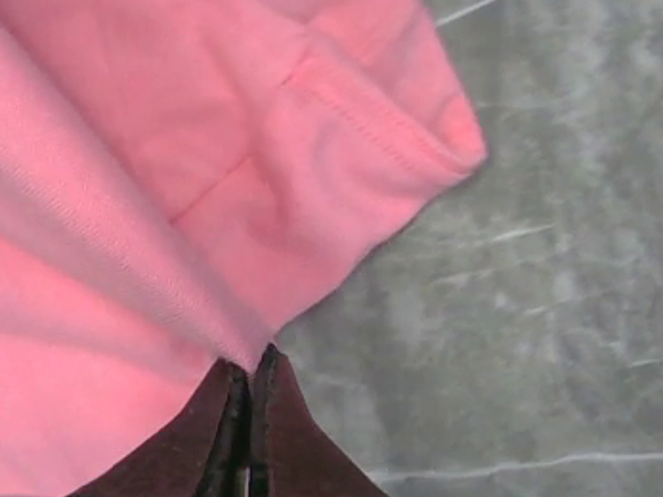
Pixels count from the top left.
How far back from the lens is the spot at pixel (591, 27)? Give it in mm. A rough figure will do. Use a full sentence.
In this image, the depth of the spot at pixel (591, 27) is roughly 217 mm.

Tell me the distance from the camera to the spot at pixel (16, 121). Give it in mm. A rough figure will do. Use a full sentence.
Judging by eye, the spot at pixel (16, 121) is 163 mm from the camera.

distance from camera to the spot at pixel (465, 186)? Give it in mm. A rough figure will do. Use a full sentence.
The camera's distance to the spot at pixel (465, 186) comes out to 222 mm.

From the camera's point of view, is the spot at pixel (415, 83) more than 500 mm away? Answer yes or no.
no

